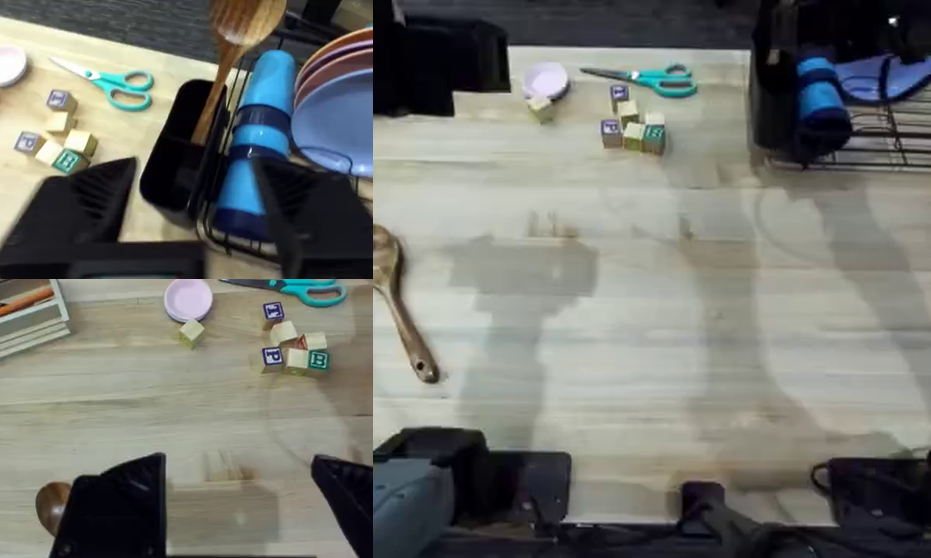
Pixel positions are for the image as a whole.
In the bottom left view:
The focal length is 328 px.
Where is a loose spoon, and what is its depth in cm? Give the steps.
Location: (52, 504)
Opposite edges: (42, 526), (57, 482)
Apparent size = √((57 - 42)² + (526 - 482)²) = 46 px
Physical size ≈ 6.5 cm
Depth = focal length · physical size / apparent size = 328 · 6.5 / 46 = 46.3 cm
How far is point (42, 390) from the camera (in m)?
0.54
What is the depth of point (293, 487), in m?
0.48
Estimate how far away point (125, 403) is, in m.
0.52
